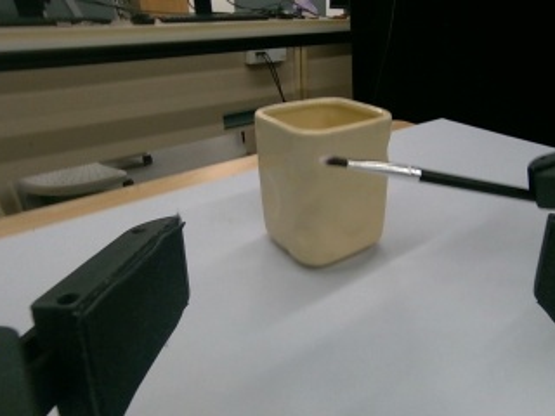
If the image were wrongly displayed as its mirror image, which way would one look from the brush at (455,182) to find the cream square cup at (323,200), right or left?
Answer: right
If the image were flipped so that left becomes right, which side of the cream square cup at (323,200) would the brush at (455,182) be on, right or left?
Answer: left
